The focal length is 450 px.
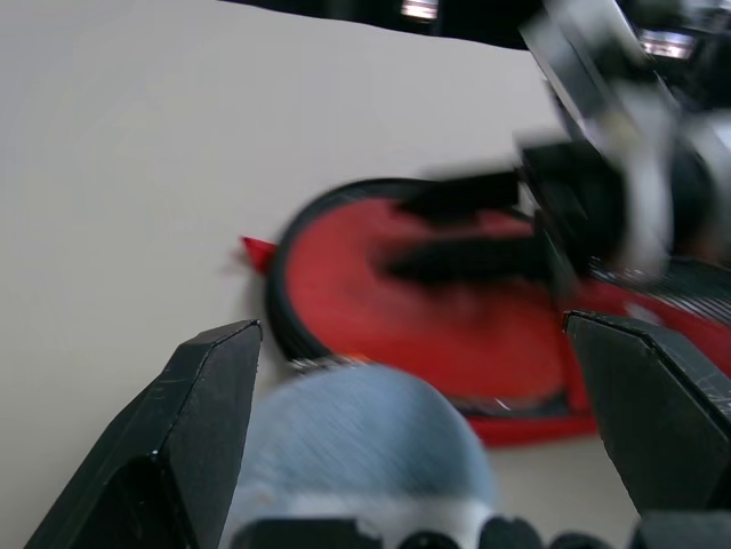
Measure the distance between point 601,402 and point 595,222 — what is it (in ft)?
0.351

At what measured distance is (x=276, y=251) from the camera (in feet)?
0.724

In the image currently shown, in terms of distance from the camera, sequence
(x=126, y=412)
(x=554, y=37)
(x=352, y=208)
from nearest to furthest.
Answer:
(x=126, y=412)
(x=554, y=37)
(x=352, y=208)

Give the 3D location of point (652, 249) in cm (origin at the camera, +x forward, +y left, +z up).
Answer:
(16.9, -11.0, 1.0)

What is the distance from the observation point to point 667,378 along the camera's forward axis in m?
0.070

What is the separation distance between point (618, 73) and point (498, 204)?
8.2 cm

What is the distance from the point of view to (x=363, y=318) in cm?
20.0

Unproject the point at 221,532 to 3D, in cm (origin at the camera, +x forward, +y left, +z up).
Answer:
(7.6, 2.4, -4.4)

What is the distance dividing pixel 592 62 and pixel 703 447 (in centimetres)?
14.3

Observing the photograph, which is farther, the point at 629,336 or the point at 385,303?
the point at 385,303

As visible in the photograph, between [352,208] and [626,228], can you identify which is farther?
[352,208]

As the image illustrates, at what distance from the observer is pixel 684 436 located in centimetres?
6.6

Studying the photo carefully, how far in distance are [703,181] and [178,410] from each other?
193 mm

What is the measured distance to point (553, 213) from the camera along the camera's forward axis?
0.599ft

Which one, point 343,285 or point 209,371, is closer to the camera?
point 209,371

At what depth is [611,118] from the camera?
0.541ft

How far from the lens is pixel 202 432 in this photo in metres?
0.069

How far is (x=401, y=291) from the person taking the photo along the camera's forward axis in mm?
215

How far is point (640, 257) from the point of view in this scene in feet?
0.564

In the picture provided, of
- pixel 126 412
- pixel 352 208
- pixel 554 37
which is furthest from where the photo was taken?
pixel 352 208

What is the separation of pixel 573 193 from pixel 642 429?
0.124 meters

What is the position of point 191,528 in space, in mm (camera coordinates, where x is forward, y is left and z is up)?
(64, 25, -37)
